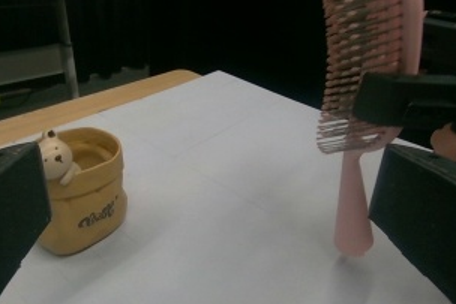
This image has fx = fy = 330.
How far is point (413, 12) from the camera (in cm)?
13.7
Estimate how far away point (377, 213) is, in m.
0.092
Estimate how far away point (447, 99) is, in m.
0.142
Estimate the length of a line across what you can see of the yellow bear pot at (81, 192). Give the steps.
True size ≈ 10.4 cm
Edge pixels: (79, 252), (96, 129)
Size in the image = √((96 − 79)² + (252 − 129)²) = 124 px
